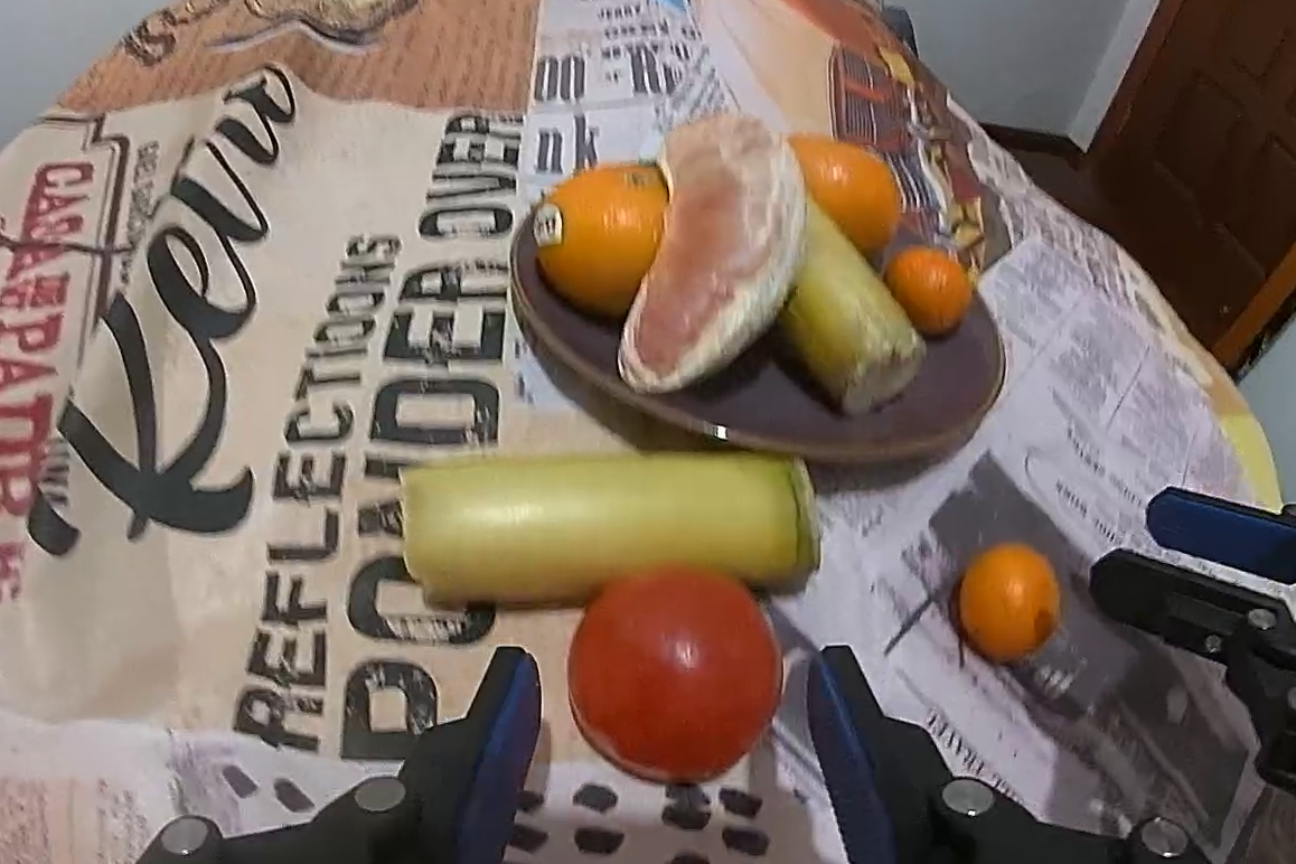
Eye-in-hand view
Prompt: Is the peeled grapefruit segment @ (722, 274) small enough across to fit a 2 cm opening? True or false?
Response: False

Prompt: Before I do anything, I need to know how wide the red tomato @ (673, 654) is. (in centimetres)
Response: 4.8 cm

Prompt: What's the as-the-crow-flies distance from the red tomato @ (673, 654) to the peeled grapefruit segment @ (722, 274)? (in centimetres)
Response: 11.5 cm

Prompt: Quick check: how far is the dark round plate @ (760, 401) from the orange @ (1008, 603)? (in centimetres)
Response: 10.3 cm

